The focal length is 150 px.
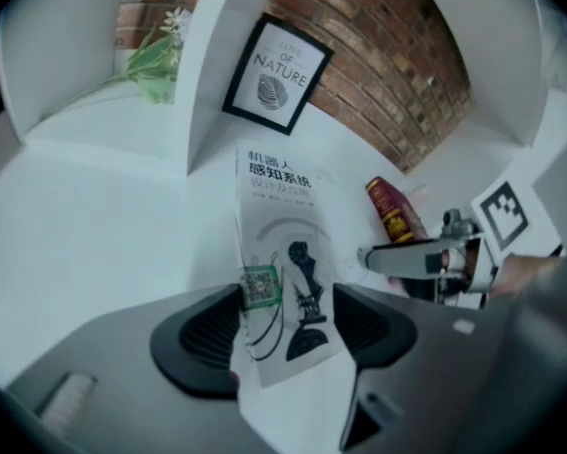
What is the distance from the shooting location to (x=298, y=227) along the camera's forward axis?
157 millimetres

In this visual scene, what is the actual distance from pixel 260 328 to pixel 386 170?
0.60m

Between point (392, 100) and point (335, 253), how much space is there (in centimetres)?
51.0

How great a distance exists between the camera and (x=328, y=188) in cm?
23.5

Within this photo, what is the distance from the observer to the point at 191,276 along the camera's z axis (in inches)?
3.74

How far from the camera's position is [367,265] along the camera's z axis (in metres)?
0.17

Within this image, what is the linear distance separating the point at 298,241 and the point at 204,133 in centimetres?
17.2

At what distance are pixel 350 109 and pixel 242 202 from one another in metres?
0.44

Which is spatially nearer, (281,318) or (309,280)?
(281,318)

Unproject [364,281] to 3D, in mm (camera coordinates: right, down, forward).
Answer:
(97, 67, 165)

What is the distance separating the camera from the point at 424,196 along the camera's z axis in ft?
1.44

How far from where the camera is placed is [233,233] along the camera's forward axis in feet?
0.42

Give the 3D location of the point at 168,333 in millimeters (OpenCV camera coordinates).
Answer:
(-40, 38, 40)

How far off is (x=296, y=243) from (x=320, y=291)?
0.161 ft

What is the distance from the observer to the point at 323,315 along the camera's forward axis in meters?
0.12

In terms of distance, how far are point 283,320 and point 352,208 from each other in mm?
214

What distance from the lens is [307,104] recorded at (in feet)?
0.89

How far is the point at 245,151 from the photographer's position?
0.18 metres

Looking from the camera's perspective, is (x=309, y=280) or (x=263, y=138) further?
(x=263, y=138)

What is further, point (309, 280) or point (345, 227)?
point (345, 227)

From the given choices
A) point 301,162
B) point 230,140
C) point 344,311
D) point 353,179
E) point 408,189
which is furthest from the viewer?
point 408,189

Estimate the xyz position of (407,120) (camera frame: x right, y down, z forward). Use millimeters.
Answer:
(432, -360, 357)

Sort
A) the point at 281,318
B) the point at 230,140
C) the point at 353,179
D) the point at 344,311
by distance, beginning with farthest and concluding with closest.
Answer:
1. the point at 353,179
2. the point at 230,140
3. the point at 281,318
4. the point at 344,311
